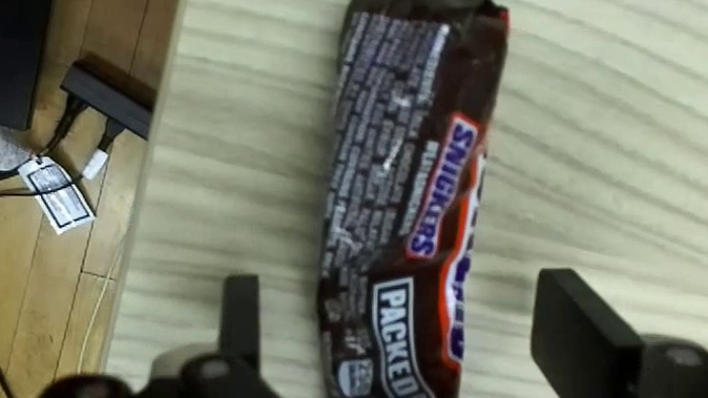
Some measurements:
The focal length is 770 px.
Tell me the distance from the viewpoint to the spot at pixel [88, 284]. 35.1 inches
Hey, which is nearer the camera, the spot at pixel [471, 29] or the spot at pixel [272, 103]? the spot at pixel [471, 29]
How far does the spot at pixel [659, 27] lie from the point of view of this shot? 7.0 inches
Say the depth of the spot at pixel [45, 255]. 34.5 inches
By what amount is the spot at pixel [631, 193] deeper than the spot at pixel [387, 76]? 1.6 inches
